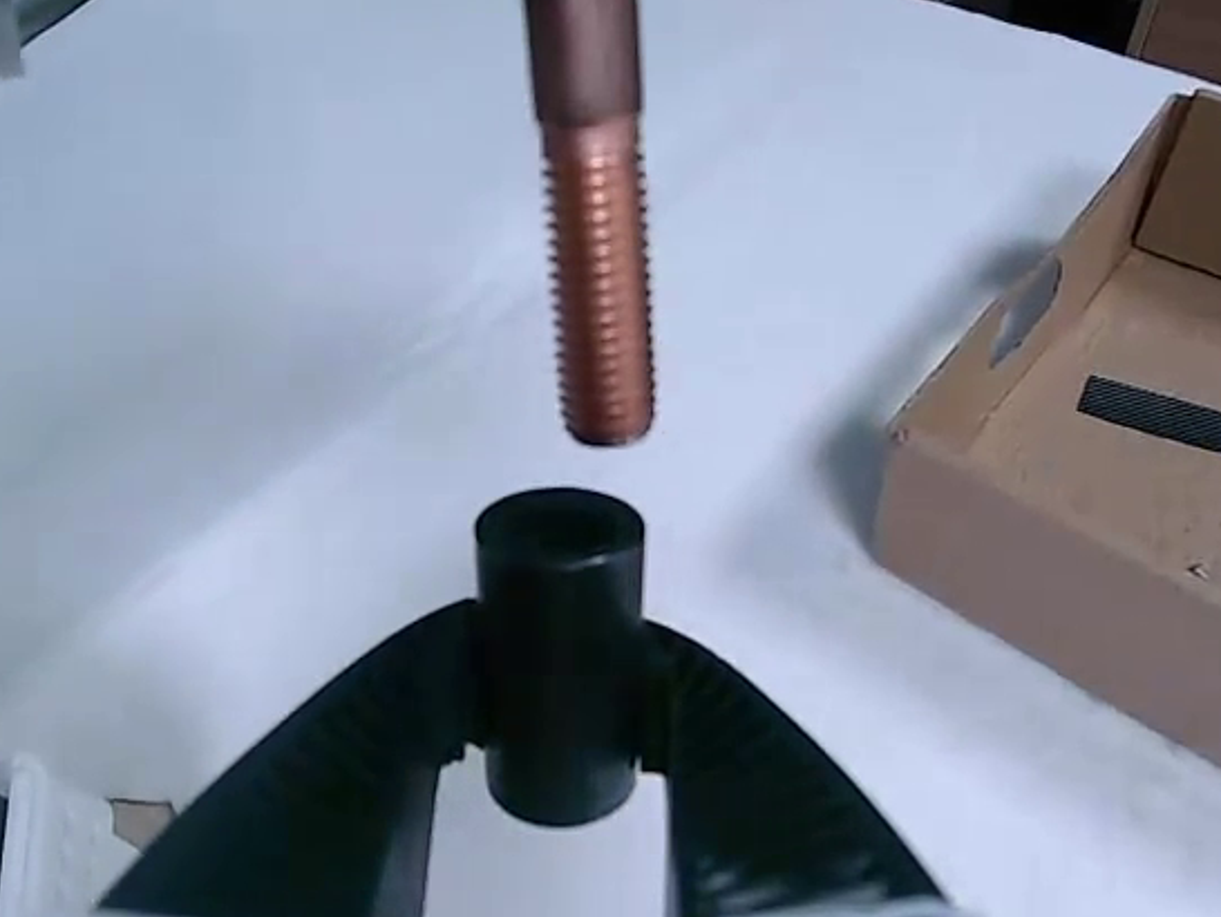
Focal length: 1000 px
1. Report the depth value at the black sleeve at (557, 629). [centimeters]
12.7 centimeters
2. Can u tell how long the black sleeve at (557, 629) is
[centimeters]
4.7 centimeters
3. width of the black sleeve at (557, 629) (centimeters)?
2.3 centimeters
